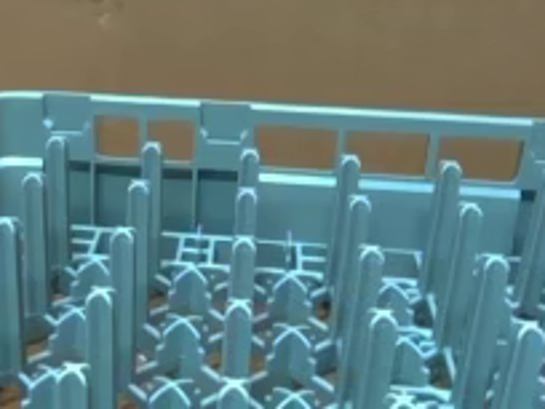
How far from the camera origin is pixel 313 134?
54.9cm

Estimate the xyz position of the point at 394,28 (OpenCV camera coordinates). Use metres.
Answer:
(0.077, -0.115, 0.587)

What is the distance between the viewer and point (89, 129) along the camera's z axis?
0.512 m

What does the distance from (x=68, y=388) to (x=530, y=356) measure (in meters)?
0.176

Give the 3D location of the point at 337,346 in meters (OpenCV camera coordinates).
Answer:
(0.031, 0.071, 0.441)

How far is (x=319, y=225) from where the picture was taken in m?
0.525

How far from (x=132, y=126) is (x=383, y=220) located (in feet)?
0.531

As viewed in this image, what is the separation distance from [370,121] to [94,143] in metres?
0.161

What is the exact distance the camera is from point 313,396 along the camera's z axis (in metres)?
0.410

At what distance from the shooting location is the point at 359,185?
0.516 meters

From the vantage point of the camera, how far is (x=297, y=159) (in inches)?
21.54

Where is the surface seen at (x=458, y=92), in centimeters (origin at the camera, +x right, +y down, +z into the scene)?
(12.0, -7.4, 60.3)

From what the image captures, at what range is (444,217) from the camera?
0.492 meters

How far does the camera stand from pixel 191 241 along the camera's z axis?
51.2 cm

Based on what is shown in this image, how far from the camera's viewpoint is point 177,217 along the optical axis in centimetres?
51.8
